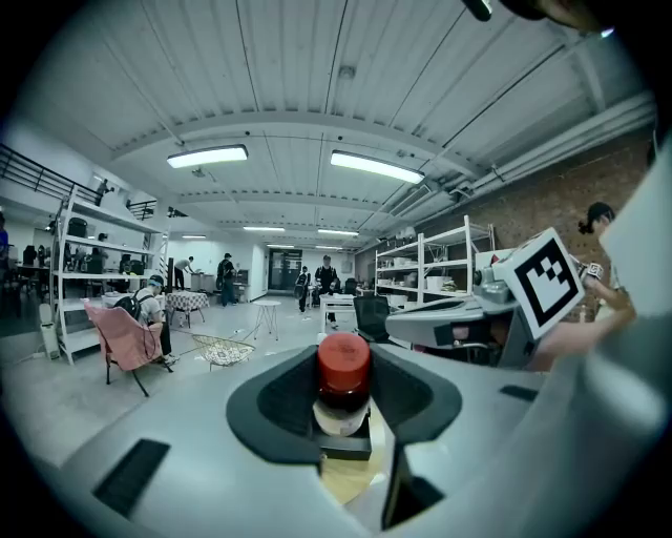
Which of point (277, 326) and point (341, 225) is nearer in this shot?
point (277, 326)

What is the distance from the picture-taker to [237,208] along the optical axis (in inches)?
144.70

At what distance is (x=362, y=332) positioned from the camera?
1.537m

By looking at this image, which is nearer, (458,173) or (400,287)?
(458,173)

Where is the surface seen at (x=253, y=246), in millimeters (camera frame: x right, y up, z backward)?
(-2826, 713, -4860)

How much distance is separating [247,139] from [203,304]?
335.5cm

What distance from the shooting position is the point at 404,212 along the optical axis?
3.267m

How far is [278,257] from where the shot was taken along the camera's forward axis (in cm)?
499.3

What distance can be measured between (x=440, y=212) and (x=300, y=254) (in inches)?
160.51

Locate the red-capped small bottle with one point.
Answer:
[343, 370]

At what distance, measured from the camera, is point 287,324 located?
3550 mm

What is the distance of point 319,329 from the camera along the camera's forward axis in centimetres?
335.7

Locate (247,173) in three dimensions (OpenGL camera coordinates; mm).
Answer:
(-1647, 1691, -2378)

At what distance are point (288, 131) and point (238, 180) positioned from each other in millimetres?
1636

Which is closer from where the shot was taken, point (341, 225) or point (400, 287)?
point (400, 287)

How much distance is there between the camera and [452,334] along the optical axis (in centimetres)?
12.7

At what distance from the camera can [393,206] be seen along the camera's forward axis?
3.519 metres

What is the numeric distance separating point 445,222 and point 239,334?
4612 millimetres
